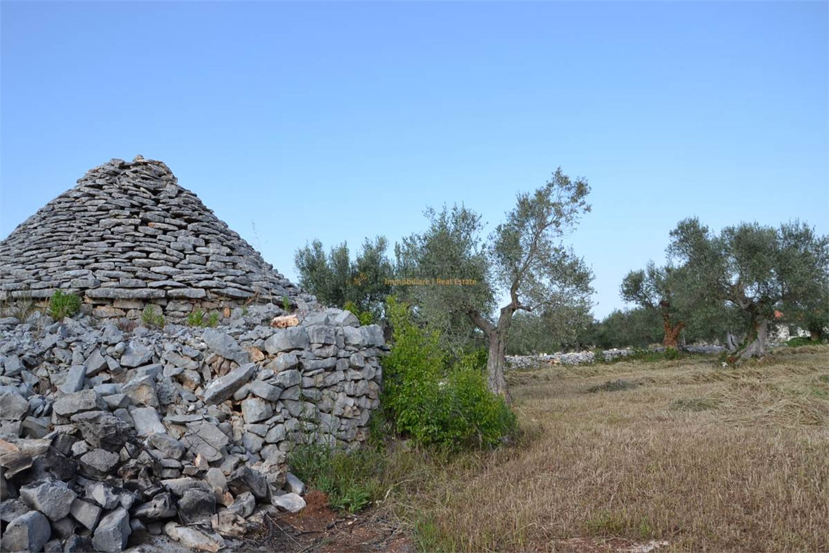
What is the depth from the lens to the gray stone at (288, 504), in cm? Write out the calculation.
Edge pixels: (271, 502), (306, 502)
Actual size across the view: about 36.6 cm
Apparent size = 306 - 271 = 35 px
Focal length: about 540 px
Distance from the camera = focal length * actual size / apparent size = 540 * 36.6 / 35 = 564.7 cm
